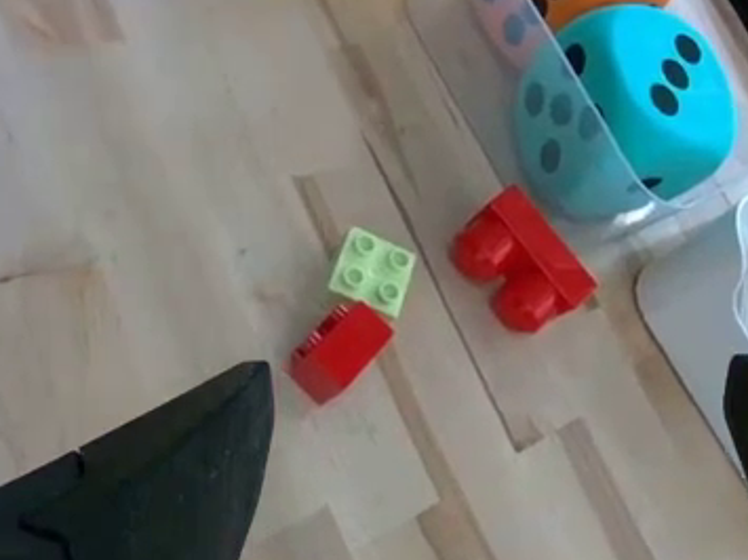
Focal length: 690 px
If a flashlight at the green block seen at [374, 266] were aimed straight at the teal die seen at [654, 93], which way across the photo would its beam point, right or left? -> right
Assuming x increases rightward, does the teal die seen at [654, 93] have a larger x-coordinate than the image's centre pixel? -> yes
